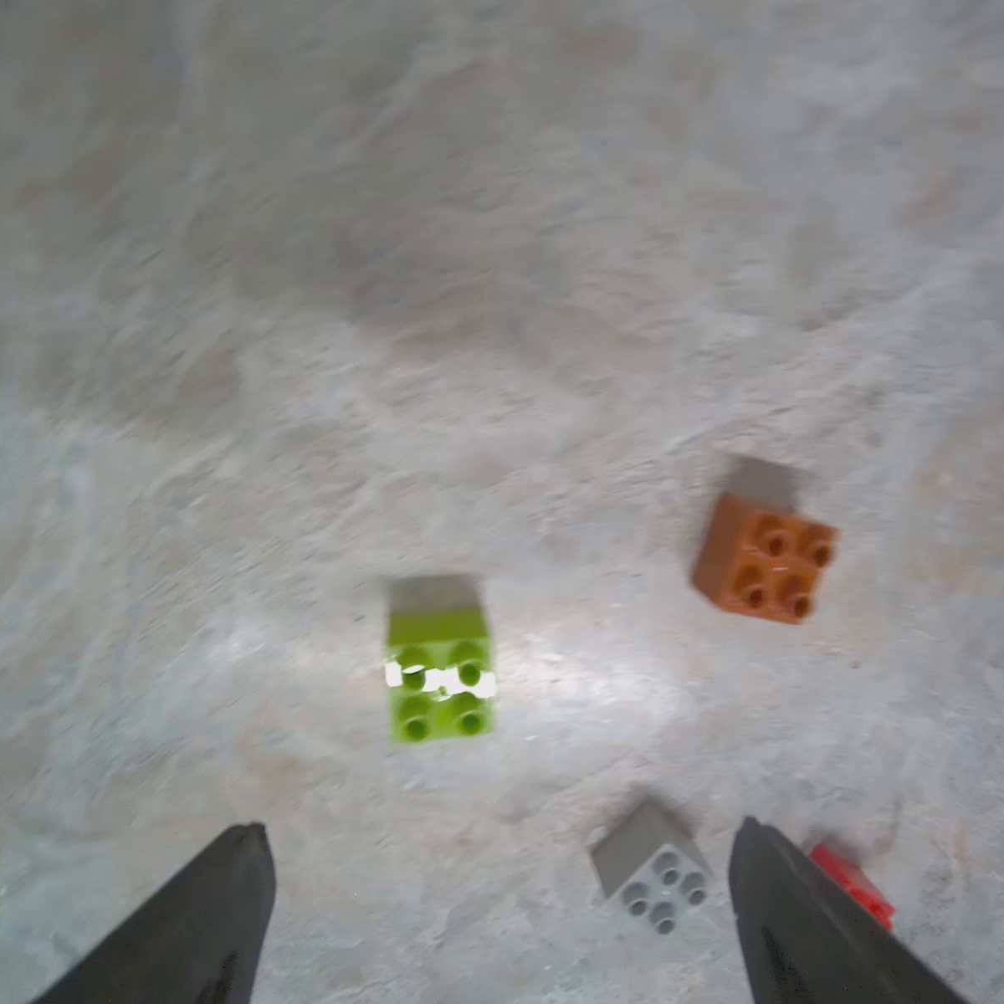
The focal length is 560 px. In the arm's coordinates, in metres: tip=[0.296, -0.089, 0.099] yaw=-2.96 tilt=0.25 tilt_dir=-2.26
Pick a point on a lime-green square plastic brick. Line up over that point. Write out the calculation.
Lime-green square plastic brick: at (440, 650)
Spot straight below the gripper: (456, 636)
Offset right in the picture ≈ -0.005 m
Offset up in the picture ≈ -0.003 m
Picture right, in the arm's axes = (cos(yaw), sin(yaw)) = (cos(-2.96), sin(-2.96)) = (-0.984, -0.181)
Picture up, in the arm's axes = (-sin(yaw), cos(yaw)) = (0.181, -0.984)
Move = offset right · picture right + offset up · picture up = -0.005 · (-0.984, -0.181) + (-0.003) · (0.181, -0.984) = (0.004, 0.004) m
New position = tip + move = (0.296, -0.089) + (0.004, 0.004) = (0.300, -0.085) m
Length of the move = √(0.004² + 0.004²) = 0.006 m
Already lined up (within 0.02 m)? 0.006 < 0.02, so yes
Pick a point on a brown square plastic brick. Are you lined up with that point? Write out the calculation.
Brown square plastic brick: at (770, 552)
Spot straight below the gripper: (456, 636)
Offset right in the picture ≈ 0.093 m
Offset up in the picture ≈ 0.020 m
Picture right, in the arm's axes = (cos(yaw), sin(yaw)) = (cos(-2.96), sin(-2.96)) = (-0.984, -0.181)
Picture up, in the arm's axes = (-sin(yaw), cos(yaw)) = (0.181, -0.984)
Move = offset right · picture right + offset up · picture up = 0.093 · (-0.984, -0.181) + 0.020 · (0.181, -0.984) = (-0.088, -0.037) m
New position = tip + move = (0.296, -0.089) + (-0.088, -0.037) = (0.208, -0.126) m
Length of the move = √((-0.088)² + (-0.037)²) = 0.095 m
Lined up (within 0.02 m)? 0.095 ≥ 0.02, so no
